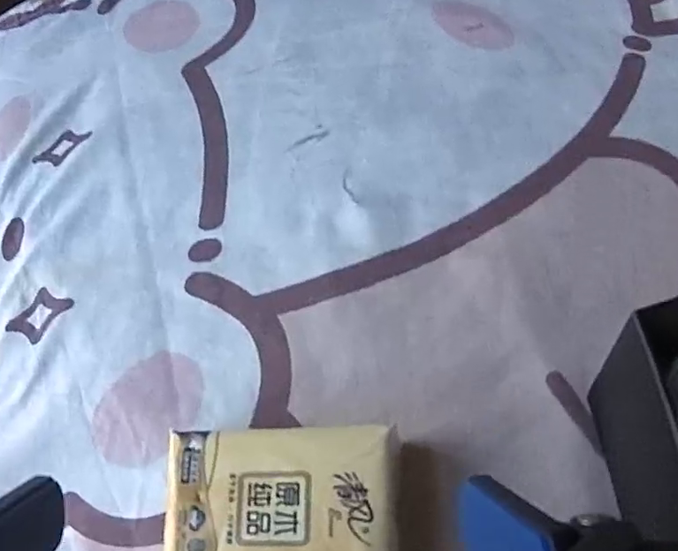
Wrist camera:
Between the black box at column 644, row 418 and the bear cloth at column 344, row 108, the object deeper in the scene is the bear cloth.
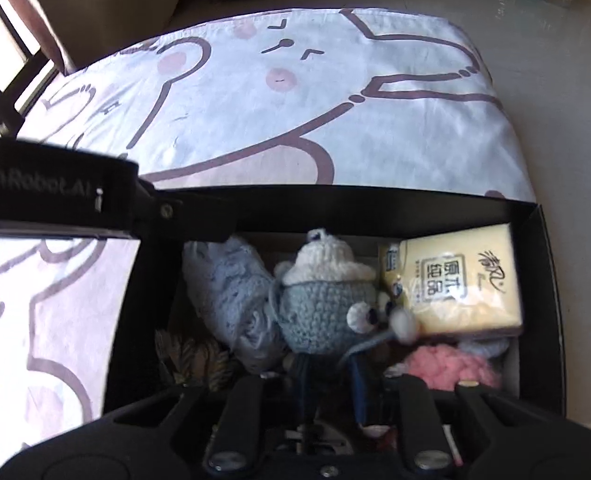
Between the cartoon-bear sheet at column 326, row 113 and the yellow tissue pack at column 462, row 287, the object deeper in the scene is the cartoon-bear sheet.
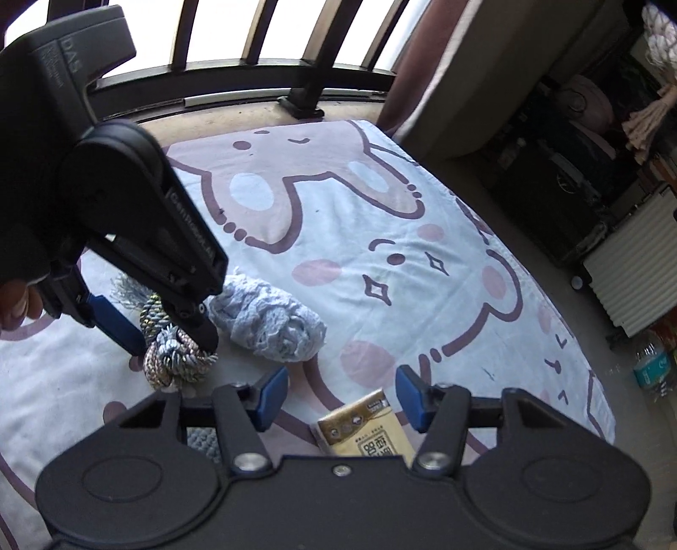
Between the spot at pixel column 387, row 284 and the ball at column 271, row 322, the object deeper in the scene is the spot at pixel column 387, row 284.
